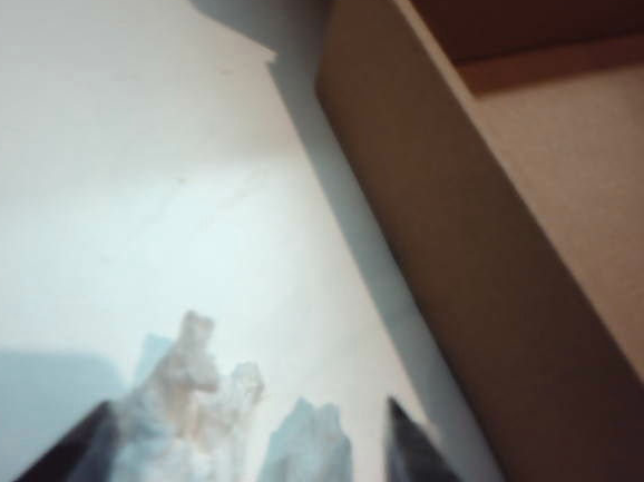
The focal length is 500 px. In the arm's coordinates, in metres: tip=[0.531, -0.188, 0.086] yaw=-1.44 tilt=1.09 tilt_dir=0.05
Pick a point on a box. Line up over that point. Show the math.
Box: at (516, 304)
Going straight down, the gripper lands at: (236, 449)
Offset right in the image ~ 0.058 m
Offset up in the image ~ 0.027 m
Image right, in the arm's axes = (cos(yaw), sin(yaw)) = (cos(-1.44), sin(-1.44)) = (0.130, -0.991)
Image up, in the arm's axes = (-sin(yaw), cos(yaw)) = (0.991, 0.130)
Move = offset right * image right + offset up * image up = 0.058 * (0.130, -0.991) + 0.027 * (0.991, 0.130) = (0.034, -0.054) m
New position = tip + move = (0.531, -0.188) + (0.034, -0.054) = (0.565, -0.242) m
Distance to move = sqrt(0.034**2 + (-0.054)**2) = 0.064 m
Lined up already (within 0.02 m)? 0.064 >= 0.02, so no
